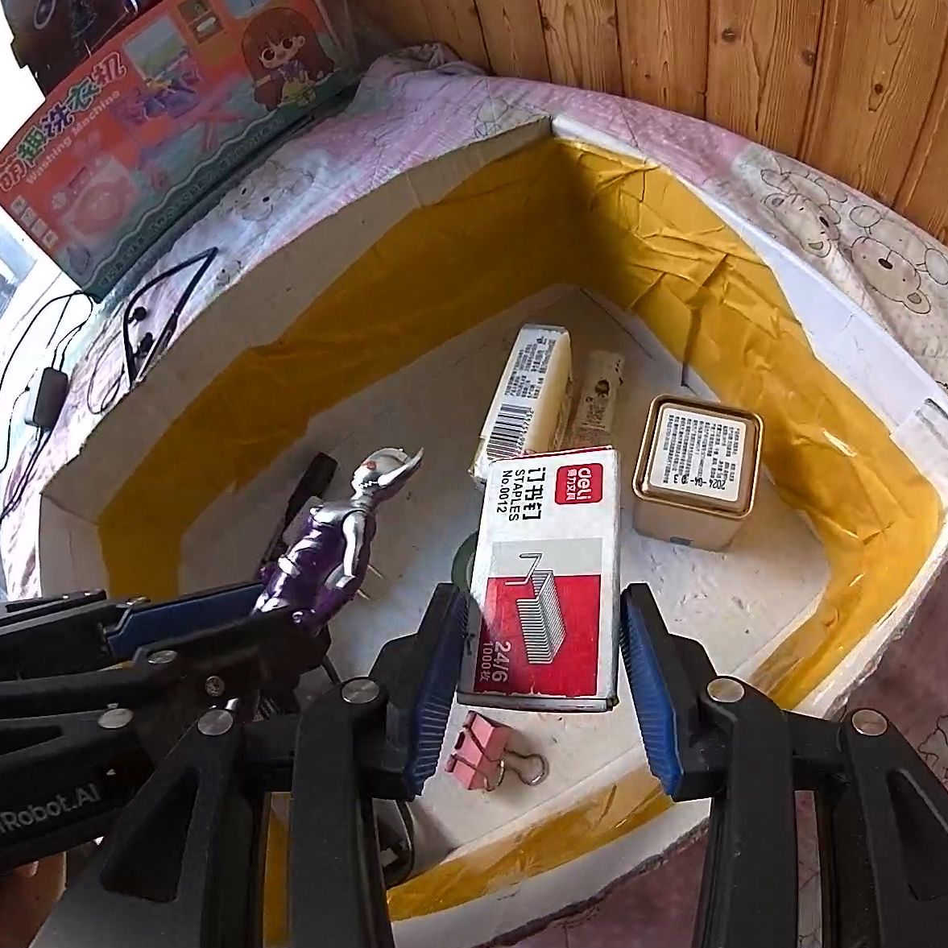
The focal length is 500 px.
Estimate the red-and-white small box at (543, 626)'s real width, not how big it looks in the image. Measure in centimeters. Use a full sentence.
The width across the red-and-white small box at (543, 626) works out to 3.7 cm.
